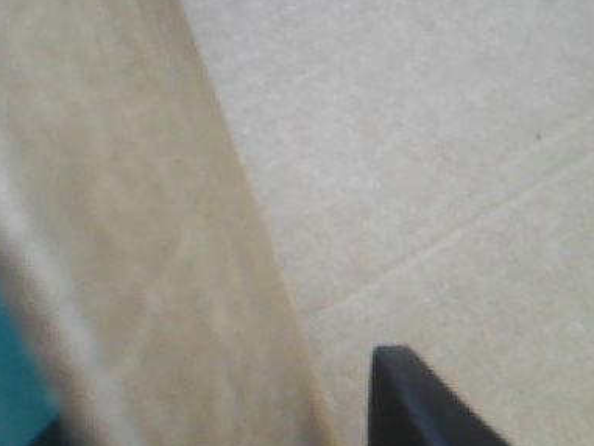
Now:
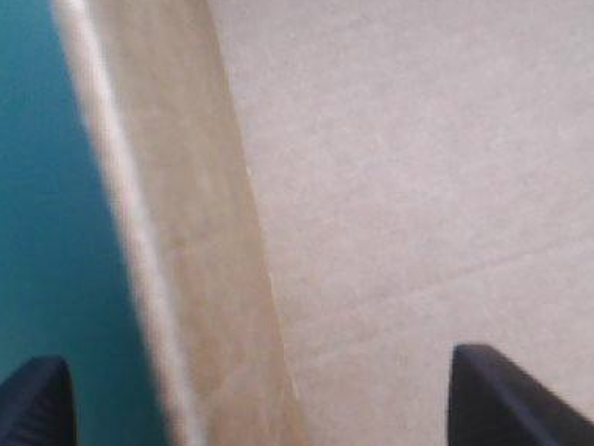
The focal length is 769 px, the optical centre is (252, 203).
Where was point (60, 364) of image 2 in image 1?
on the gripper
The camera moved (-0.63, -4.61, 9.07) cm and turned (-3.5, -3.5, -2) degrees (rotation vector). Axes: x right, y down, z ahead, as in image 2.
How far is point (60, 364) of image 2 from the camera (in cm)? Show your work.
Match in image 1: it moves with the camera, so can't triangulate
Depth ~ 11.3 cm
